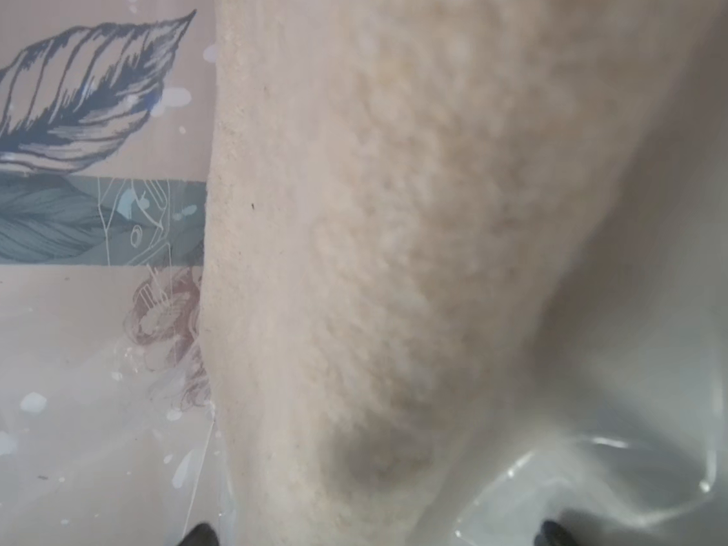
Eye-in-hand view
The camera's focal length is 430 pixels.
Could you tell me how far apart point (131, 28) and point (619, 340) really are? (in inches) Just the number. 17.3
Please verify whether the lens is less than 10 inches from point (131, 28). (Y/N) N
Is point (121, 35) further away from the camera than point (7, 414)? (Y/N) N
I'm trying to tell which is farther from the camera, point (651, 315) or point (74, 327). point (74, 327)
Any idea how far point (7, 414) is from point (651, 315)? (in inches) Just the number. 23.7
Please tell me the depth of point (619, 340) as seen from the camera. (in inches) Just the number. 2.8
